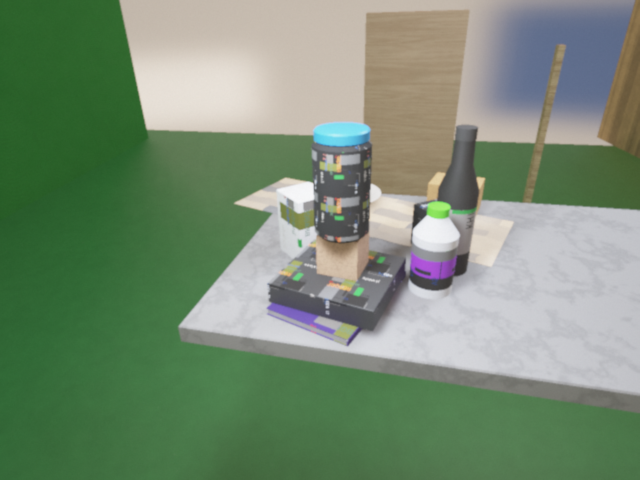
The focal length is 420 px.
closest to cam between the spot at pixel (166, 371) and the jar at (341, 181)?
jar at (341, 181)
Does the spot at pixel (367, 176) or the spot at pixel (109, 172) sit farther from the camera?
spot at pixel (109, 172)
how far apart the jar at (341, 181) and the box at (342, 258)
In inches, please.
4.7
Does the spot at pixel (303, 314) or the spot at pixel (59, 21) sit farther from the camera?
spot at pixel (59, 21)
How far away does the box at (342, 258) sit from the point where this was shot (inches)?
22.8
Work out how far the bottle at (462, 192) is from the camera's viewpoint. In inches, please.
24.0
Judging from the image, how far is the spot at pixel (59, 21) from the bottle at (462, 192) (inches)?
178.9
